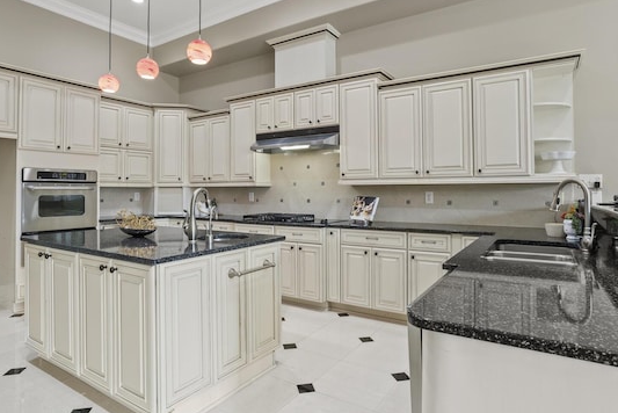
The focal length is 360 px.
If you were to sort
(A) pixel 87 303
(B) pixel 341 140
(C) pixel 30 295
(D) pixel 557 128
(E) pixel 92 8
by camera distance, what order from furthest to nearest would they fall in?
(E) pixel 92 8 → (B) pixel 341 140 → (D) pixel 557 128 → (C) pixel 30 295 → (A) pixel 87 303

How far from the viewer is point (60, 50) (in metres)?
4.51

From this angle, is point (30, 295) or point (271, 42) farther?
point (271, 42)

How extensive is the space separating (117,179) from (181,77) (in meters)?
2.12

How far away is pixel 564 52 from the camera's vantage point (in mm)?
2856

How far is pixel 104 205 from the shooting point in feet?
16.6

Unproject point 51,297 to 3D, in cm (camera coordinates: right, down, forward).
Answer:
(-168, 59, 241)

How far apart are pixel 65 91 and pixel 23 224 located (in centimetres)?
152

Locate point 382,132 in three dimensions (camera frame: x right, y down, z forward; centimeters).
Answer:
(74, -74, 366)

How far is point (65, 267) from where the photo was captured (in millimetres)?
2291

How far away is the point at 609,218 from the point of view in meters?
1.96

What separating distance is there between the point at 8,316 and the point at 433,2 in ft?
17.3

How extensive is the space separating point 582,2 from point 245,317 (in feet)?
12.4

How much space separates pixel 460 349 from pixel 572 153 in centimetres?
284

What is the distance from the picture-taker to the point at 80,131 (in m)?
4.24

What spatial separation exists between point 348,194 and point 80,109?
327cm

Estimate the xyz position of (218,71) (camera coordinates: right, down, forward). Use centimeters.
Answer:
(-136, -204, 547)

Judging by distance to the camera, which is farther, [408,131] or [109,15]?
[109,15]

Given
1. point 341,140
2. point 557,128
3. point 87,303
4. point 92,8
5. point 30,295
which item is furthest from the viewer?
point 92,8

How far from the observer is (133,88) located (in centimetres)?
530

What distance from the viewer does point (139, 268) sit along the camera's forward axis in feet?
6.08

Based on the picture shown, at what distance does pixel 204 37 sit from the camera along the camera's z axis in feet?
15.9

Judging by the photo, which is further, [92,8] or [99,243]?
[92,8]
